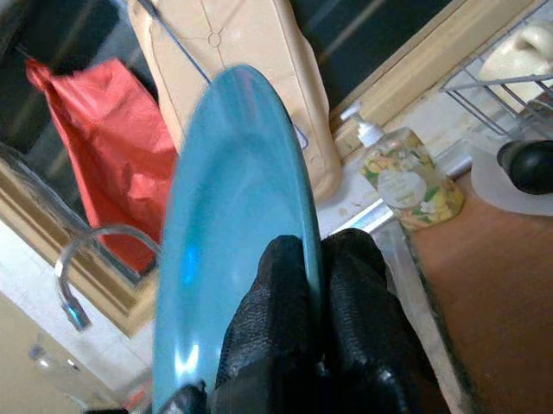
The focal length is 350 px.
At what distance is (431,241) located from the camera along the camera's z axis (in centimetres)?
41.4

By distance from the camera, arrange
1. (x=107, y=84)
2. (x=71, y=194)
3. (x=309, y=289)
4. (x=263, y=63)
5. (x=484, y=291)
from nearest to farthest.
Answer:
(x=309, y=289), (x=484, y=291), (x=263, y=63), (x=107, y=84), (x=71, y=194)

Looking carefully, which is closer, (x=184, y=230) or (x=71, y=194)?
(x=184, y=230)

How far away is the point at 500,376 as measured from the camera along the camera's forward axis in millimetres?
226

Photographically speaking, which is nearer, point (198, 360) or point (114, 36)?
point (198, 360)

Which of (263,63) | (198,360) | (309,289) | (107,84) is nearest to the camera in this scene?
(309,289)

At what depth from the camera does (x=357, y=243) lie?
3.27 inches

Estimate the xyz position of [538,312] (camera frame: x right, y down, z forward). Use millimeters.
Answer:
(184, 77, 241)

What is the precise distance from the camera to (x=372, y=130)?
430 millimetres

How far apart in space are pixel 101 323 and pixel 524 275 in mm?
840

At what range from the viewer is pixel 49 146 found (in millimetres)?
754

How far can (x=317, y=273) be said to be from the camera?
7.4 centimetres

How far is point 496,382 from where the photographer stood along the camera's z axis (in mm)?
225

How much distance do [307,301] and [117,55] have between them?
0.72 meters

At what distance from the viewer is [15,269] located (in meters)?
0.81

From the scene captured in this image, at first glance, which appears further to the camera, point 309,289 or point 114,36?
point 114,36

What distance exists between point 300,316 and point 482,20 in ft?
1.81

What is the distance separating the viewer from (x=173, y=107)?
1.987 ft

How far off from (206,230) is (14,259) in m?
0.81

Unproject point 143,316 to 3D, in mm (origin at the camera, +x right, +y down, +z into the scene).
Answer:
(-304, 259, 792)

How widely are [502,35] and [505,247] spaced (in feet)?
1.00

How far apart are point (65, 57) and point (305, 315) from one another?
2.604ft

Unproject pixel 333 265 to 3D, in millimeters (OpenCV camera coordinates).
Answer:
(12, 14, 75)
